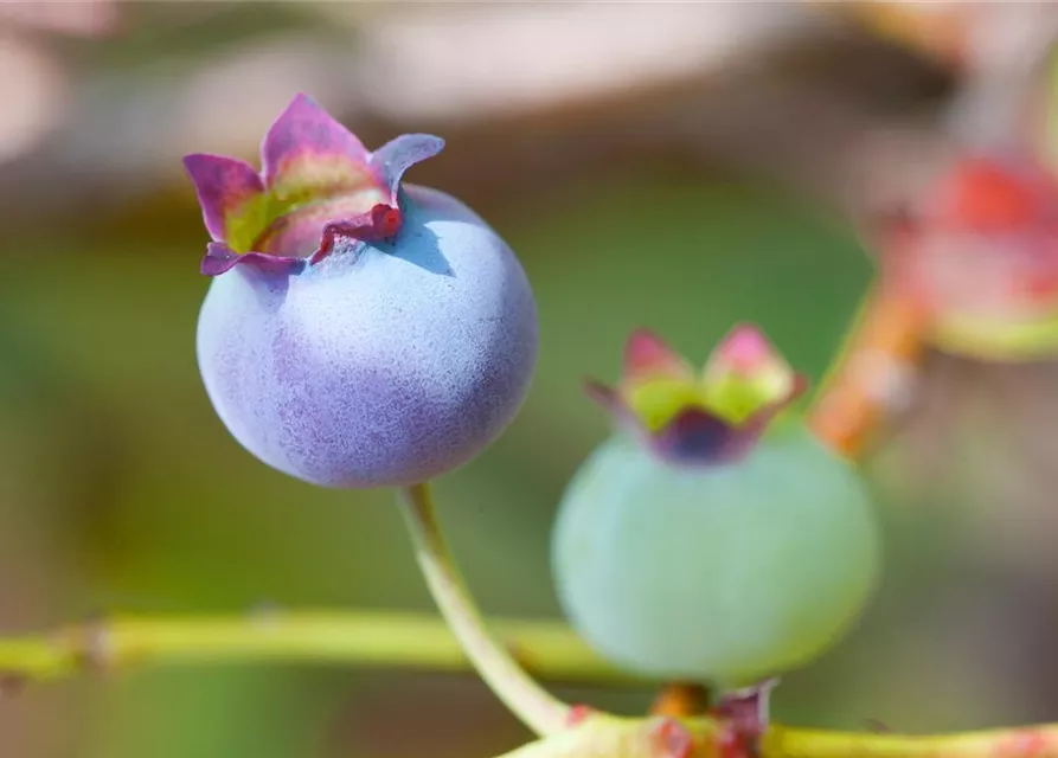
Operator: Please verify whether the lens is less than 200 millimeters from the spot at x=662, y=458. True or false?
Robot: true
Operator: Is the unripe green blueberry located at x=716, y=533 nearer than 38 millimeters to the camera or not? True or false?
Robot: false
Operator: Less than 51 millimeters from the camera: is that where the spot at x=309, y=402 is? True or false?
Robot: false
